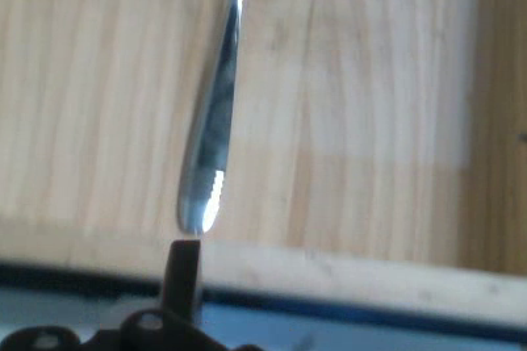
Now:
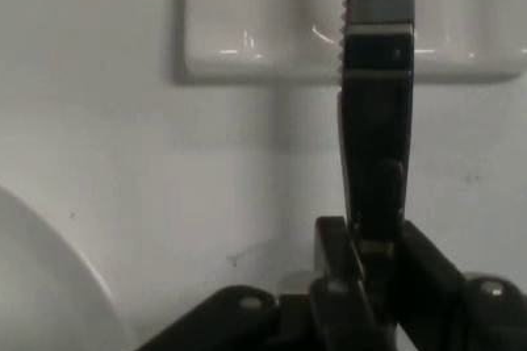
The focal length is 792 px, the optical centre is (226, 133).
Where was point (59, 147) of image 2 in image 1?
out of view
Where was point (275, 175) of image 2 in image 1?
out of view
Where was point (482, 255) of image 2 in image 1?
out of view
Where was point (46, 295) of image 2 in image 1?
out of view
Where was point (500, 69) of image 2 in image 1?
out of view
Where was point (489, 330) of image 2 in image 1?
on the gripper
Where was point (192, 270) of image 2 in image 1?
out of view
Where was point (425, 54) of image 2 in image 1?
out of view
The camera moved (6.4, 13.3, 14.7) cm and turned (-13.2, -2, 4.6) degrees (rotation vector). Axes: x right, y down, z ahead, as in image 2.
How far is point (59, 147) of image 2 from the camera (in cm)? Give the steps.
Match in image 1: out of view, so can't triangulate
Depth: about 24.1 cm
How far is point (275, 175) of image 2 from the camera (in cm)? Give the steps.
Match in image 1: out of view, so can't triangulate
Depth: about 24.1 cm
